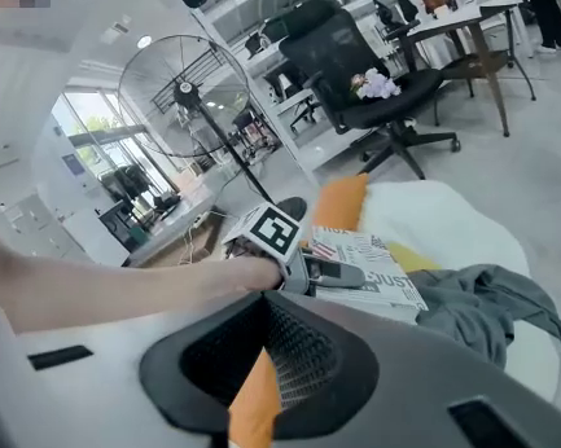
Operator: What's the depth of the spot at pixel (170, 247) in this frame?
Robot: Its depth is about 78.6 in.
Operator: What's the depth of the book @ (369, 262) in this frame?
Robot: Its depth is about 13.4 in.
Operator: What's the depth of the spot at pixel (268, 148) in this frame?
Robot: Its depth is about 76.7 in.
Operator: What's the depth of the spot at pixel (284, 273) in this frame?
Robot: Its depth is about 9.0 in.
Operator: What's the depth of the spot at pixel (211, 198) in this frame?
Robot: Its depth is about 82.8 in.
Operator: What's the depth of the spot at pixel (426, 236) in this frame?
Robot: Its depth is about 16.7 in.
